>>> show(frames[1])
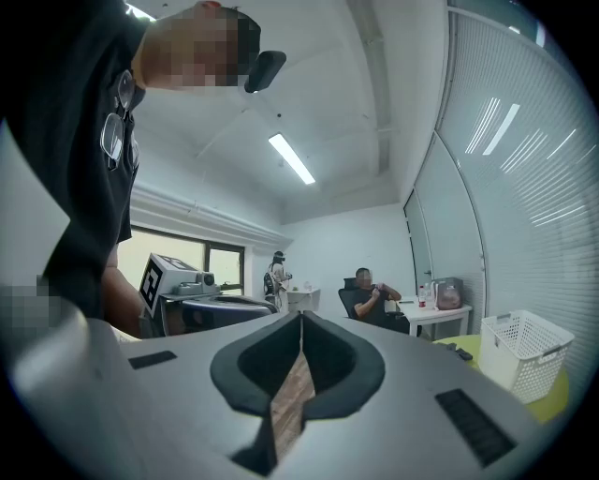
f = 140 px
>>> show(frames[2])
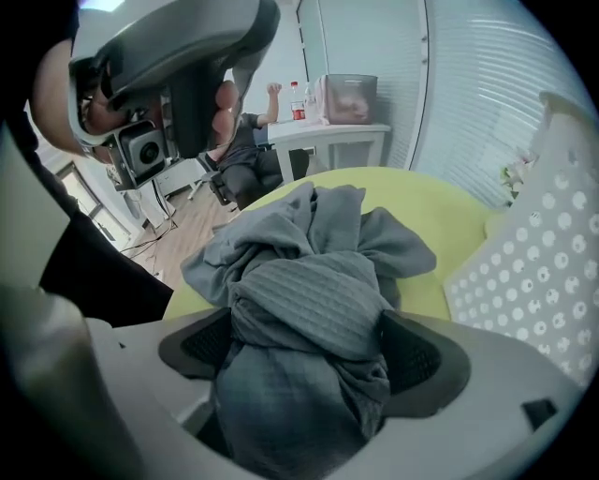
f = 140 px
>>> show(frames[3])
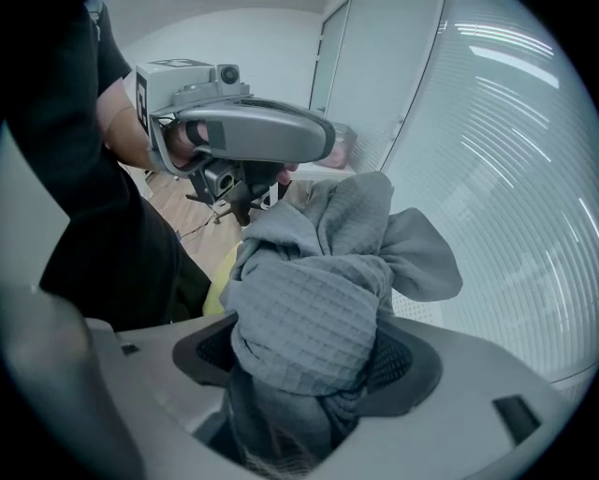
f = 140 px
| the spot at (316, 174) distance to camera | 0.83 m |
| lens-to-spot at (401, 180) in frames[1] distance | 2.28 m |
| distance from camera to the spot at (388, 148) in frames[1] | 2.38 m |
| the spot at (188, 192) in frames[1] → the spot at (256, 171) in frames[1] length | 1.52 m |
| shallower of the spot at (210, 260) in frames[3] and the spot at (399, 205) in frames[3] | the spot at (399, 205) in frames[3] |
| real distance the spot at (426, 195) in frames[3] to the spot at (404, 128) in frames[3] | 0.34 m |
